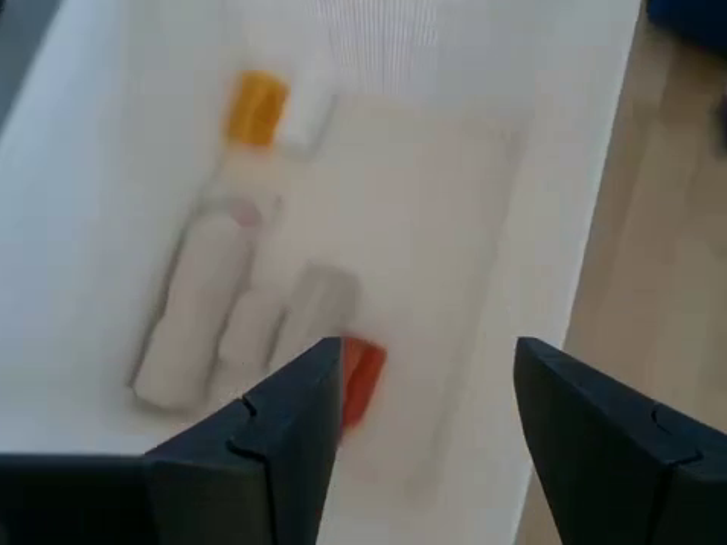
### What does the white gauze roll near x=209, y=273 measure lengthwise, in centimetres? A rough figure will do.
17

### teleop here, will the white gauze roll near x=209, y=273 fit between the pads at 2 cm open?
no

### What distance is the white gauze roll near x=209, y=273 from the camera at, in centimetres? A rough figure will do.
41

